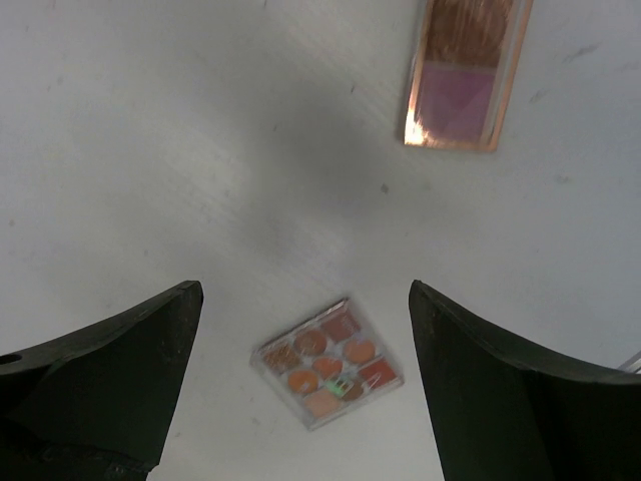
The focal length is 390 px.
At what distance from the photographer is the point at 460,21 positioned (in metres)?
0.169

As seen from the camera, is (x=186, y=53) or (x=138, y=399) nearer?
(x=138, y=399)

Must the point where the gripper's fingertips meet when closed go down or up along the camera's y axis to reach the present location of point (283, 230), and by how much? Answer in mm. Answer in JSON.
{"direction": "up", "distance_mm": 25}

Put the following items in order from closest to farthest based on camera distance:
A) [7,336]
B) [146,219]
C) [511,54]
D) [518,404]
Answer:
[518,404] < [511,54] < [146,219] < [7,336]

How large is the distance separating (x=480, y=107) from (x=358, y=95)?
0.057m

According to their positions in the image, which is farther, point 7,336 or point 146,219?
point 7,336

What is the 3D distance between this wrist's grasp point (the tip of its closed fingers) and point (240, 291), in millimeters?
83

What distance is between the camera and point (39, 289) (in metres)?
0.221

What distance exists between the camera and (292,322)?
0.753ft

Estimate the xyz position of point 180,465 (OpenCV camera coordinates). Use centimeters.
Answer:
(-9.7, 15.2, 27.0)

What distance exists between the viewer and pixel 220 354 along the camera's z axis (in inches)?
9.34

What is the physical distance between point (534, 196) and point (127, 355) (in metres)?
0.199

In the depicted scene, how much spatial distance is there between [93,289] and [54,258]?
0.086 ft

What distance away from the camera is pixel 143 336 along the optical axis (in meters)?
0.101

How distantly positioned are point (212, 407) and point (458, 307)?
19.5 cm

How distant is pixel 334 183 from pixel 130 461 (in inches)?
5.72

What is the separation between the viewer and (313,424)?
25.6 cm

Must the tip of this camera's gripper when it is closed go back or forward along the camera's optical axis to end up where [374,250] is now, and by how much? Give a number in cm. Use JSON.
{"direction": "forward", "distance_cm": 6.4}

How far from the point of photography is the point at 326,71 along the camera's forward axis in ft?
0.594

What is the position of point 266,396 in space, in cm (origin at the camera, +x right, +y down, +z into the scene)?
(-3.4, 9.5, 24.8)

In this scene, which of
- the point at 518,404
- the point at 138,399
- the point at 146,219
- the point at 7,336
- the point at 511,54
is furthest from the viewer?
the point at 7,336

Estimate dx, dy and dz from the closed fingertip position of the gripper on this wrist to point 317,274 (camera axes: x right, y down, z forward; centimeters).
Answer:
(0.5, -0.1, 6.9)

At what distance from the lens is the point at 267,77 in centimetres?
18.2

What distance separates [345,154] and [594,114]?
12.3 centimetres

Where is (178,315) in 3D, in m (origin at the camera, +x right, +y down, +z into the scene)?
(-0.046, 0.022, 0.126)

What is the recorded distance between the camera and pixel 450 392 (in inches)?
4.10

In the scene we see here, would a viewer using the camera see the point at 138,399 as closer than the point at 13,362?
No
